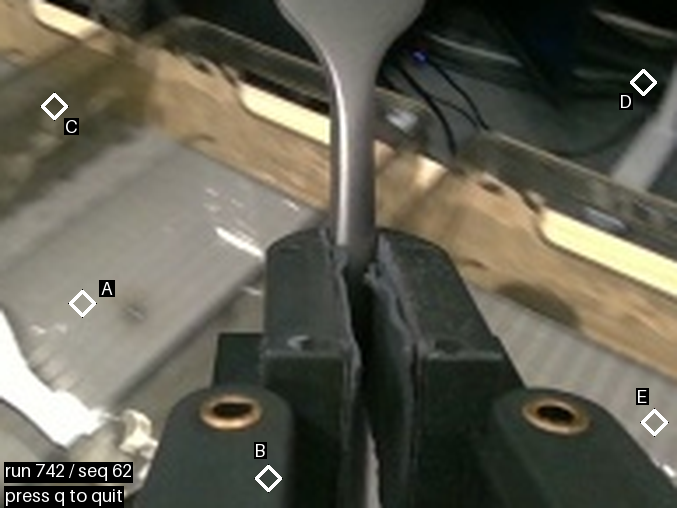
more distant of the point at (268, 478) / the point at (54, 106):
the point at (54, 106)
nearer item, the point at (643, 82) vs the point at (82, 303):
the point at (82, 303)
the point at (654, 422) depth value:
32.4 cm
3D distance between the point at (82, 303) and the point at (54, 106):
10.7 cm
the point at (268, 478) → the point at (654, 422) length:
29.9 cm
